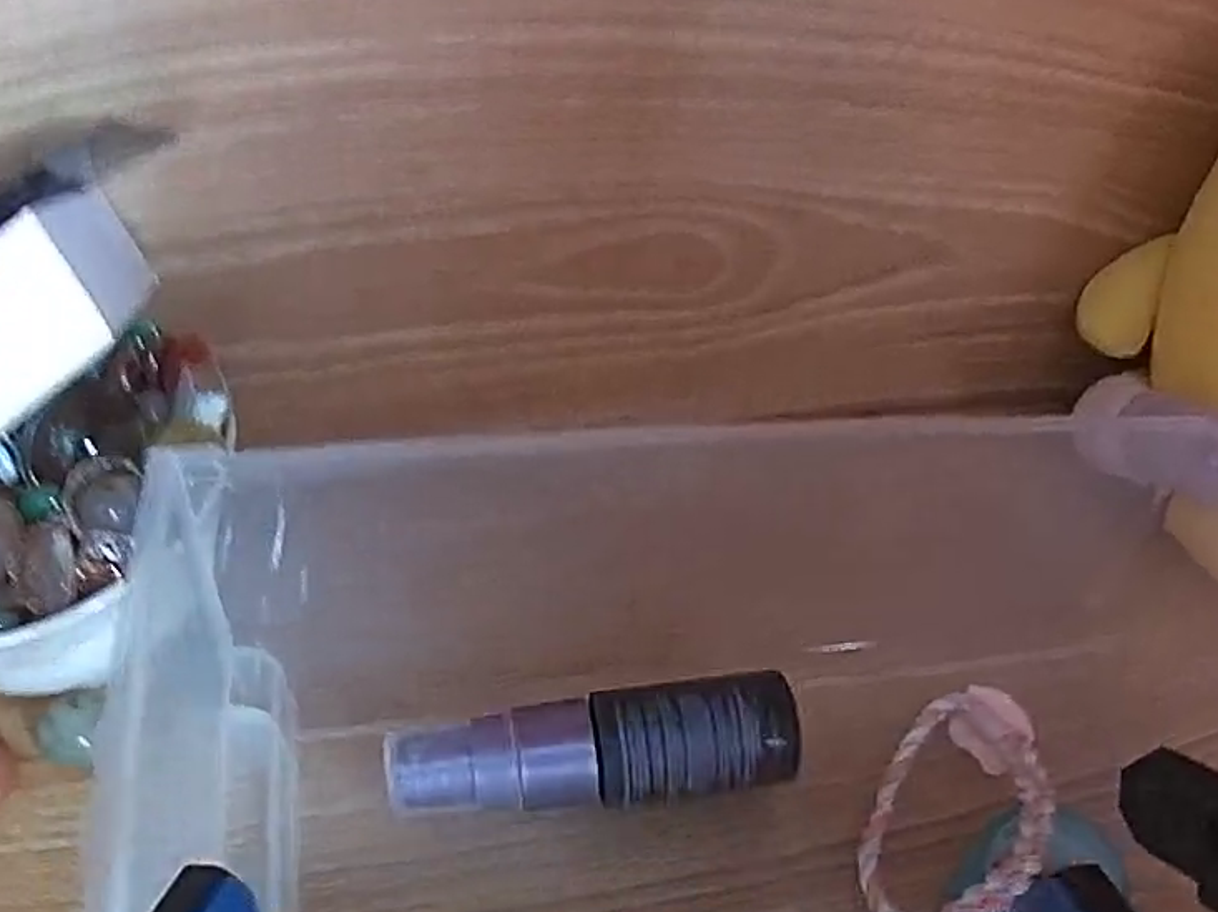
(1) Along whichever side is longest, how long is the purple bottle, in centimeters?
Solution: 8.7
(2) What's the purple bottle's width, in centimeters?
Solution: 2.3
(3) Camera distance of the purple bottle, in centimeters?
Solution: 20.8
